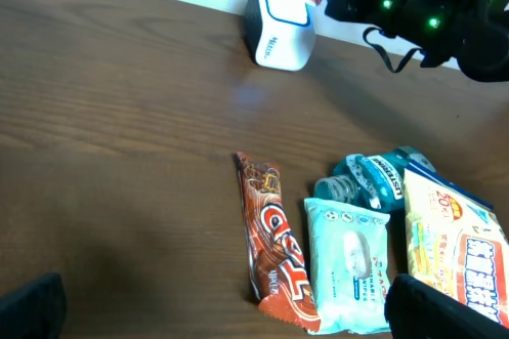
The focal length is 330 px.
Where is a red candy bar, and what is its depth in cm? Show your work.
Pixel: (277, 262)
Endpoints: (248, 249), (293, 237)
Span in the image = √((293 - 248)² + (249 - 237)²) = 47 px
True span ≈ 4.1 cm
Depth = focal length · true span / span in the image = 330 · 4.1 / 47 = 28.8 cm
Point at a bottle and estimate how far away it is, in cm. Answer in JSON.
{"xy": [363, 184], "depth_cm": 34.3}
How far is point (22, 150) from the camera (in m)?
0.287
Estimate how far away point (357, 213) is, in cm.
31.8
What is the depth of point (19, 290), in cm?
8.2
